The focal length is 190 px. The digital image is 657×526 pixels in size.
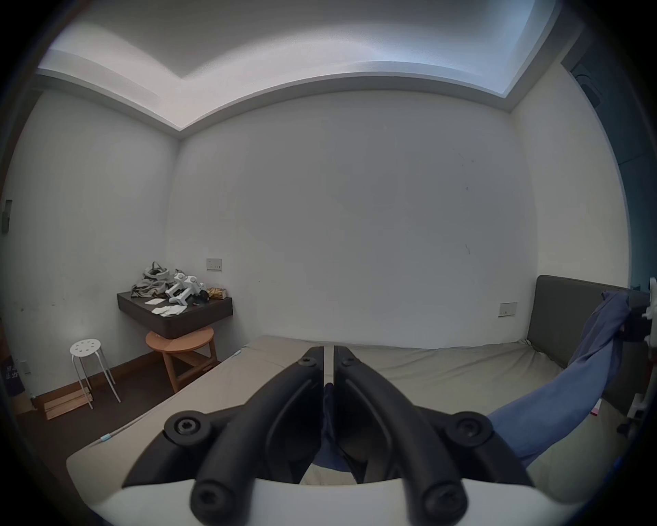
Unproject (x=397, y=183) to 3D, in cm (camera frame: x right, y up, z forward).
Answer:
(41.9, 49.1, 107.0)

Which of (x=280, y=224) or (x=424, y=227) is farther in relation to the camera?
(x=280, y=224)

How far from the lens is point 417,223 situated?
1059 mm

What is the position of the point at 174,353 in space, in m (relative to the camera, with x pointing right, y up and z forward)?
(-0.772, -0.449, 0.706)

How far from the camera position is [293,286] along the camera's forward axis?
1.237 metres

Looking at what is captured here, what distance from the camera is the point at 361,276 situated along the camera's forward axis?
1.142 metres

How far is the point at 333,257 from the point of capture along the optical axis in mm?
1173

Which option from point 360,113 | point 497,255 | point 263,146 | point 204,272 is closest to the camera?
point 497,255

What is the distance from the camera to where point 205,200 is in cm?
136.7

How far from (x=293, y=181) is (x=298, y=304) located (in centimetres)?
81.5

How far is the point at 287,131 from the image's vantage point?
1.198 m

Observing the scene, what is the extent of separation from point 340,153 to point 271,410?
1.327 meters

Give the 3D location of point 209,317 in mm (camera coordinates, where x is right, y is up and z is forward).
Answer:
(-793, -357, 1110)

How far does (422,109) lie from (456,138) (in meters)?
0.318

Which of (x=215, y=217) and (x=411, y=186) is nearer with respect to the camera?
(x=411, y=186)

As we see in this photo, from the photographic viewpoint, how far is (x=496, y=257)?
94.9cm

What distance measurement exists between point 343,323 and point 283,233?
69.9 cm

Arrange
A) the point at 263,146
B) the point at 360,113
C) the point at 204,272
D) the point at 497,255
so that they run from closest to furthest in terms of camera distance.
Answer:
the point at 497,255
the point at 360,113
the point at 263,146
the point at 204,272

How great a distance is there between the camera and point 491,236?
953mm

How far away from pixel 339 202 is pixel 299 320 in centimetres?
79.7

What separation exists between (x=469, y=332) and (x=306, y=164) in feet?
5.085

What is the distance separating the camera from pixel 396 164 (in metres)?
1.064
